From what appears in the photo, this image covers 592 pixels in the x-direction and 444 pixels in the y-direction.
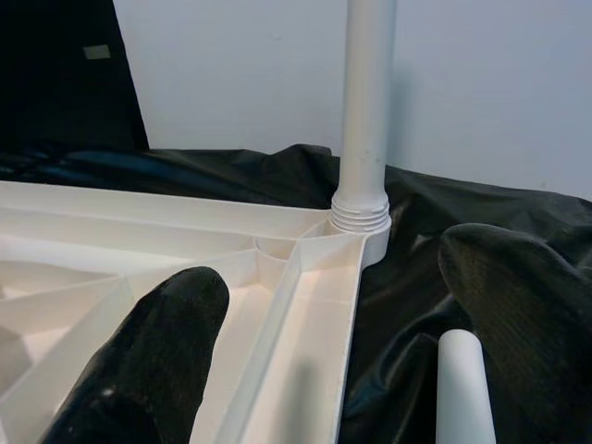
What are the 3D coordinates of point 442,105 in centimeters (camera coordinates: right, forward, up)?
(19.0, 48.6, 14.5)

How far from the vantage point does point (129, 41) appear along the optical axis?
0.613m

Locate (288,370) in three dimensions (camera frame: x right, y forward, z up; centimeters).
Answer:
(-0.5, 23.7, -9.7)

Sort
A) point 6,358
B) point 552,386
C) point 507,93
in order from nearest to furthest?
1. point 552,386
2. point 6,358
3. point 507,93

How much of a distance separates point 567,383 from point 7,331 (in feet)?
1.005

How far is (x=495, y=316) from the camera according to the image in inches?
3.08

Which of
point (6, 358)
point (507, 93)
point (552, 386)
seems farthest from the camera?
point (507, 93)

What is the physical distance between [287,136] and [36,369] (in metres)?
0.431

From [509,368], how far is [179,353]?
0.211 feet

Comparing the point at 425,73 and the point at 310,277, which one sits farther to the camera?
the point at 425,73

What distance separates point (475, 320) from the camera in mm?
87

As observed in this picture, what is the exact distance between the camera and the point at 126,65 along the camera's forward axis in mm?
669

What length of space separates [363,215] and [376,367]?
0.358ft

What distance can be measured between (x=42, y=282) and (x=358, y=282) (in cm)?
25.3

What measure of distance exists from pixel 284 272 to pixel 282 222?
0.074m

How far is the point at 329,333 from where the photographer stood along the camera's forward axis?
253mm

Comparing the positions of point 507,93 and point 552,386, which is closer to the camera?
point 552,386

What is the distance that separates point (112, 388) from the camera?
0.056 meters

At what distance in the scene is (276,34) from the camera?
52.1 cm

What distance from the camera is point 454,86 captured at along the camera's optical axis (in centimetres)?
47.3

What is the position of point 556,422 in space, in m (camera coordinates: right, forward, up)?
(0.043, 0.063, -0.034)

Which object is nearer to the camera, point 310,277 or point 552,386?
point 552,386

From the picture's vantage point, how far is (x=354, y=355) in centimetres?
26.2
